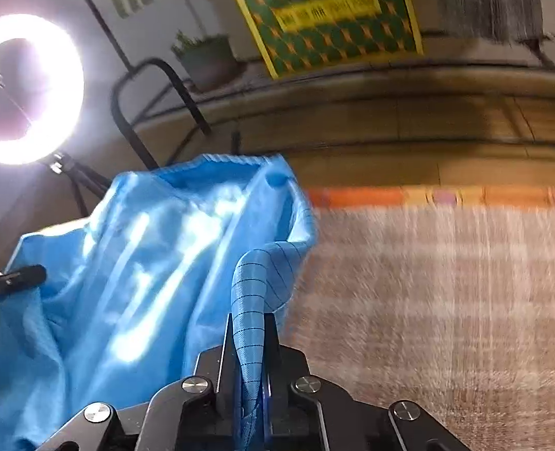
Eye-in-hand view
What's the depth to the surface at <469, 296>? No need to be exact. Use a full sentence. The distance between the lens and the surface at <469, 296> is 14 centimeters.
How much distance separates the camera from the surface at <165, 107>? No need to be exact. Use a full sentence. The z-distance from the camera to the surface at <165, 107> is 90 centimeters.
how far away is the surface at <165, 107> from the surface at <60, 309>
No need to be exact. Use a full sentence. distance from the surface at <60, 309> to the surface at <165, 107> is roughly 82 centimeters
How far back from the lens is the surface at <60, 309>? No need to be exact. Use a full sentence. The surface at <60, 309> lies at roughly 22 centimeters from the camera.
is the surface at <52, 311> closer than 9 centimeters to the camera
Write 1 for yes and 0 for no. 0
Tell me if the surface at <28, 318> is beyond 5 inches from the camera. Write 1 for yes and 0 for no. 1
